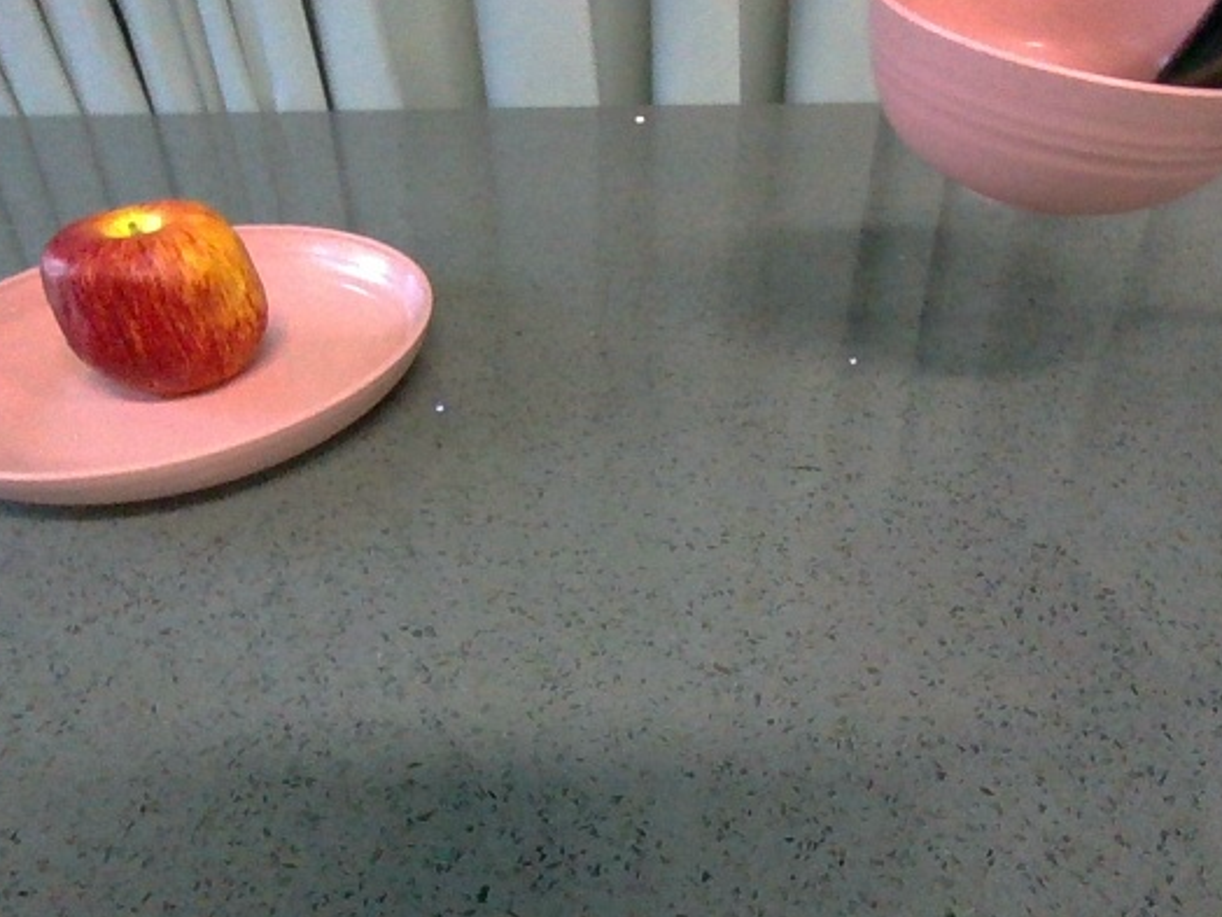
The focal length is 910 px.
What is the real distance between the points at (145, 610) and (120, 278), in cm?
11.7
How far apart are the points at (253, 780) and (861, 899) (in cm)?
14.3
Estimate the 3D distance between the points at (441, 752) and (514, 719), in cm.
1.9
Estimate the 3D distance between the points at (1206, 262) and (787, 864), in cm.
41.9
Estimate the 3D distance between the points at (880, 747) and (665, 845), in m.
0.060
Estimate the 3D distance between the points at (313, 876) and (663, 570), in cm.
12.5
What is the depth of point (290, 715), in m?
0.234
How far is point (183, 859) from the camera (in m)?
0.202
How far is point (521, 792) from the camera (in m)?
0.215
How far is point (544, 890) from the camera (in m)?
0.196
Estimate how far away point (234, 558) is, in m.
0.283
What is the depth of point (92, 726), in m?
0.232
